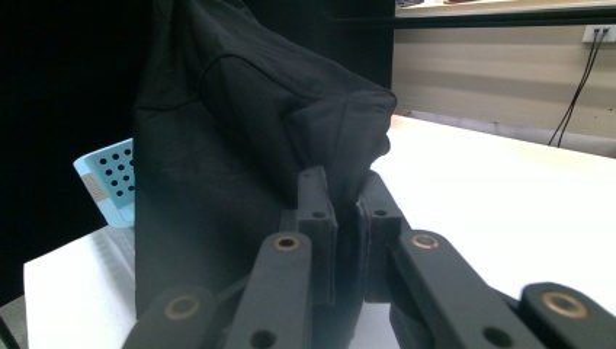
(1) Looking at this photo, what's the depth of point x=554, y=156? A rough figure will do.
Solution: Approximately 42 cm.
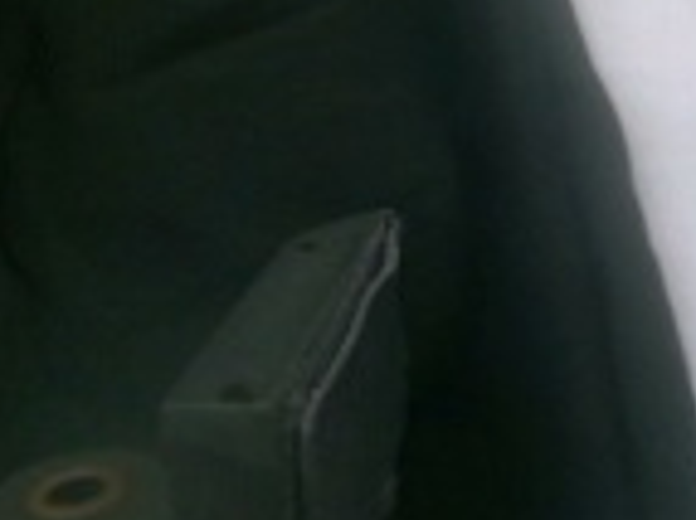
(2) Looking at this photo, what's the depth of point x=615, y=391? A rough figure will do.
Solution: Approximately 12 cm.
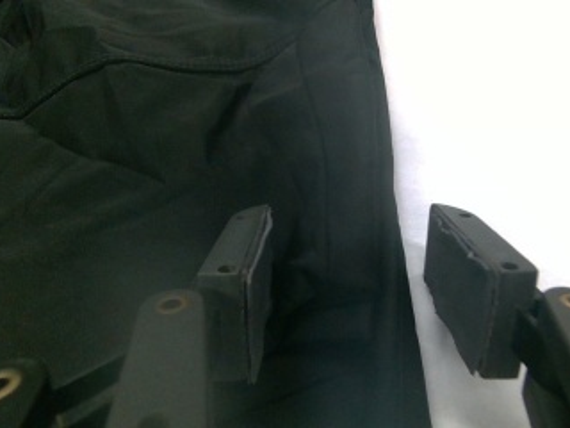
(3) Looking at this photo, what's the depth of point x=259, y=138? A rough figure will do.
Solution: Approximately 17 cm.
